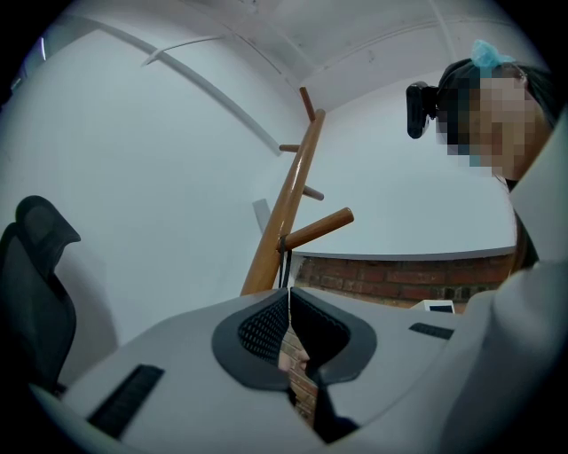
Operator: What is the depth value of the coat rack peg at (319, 226) in millimetres? Digits only.
Robot: 124
Operator: How far is point (391, 156) from where the picture was taken in millimetres? Digits only.
Robot: 516
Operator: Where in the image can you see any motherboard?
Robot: no motherboard in this image
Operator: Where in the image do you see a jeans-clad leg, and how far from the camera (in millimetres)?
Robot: not found
Operator: Where along the depth axis is point (199, 229), counting from the camera in millimetres? Digits only.
Robot: 571
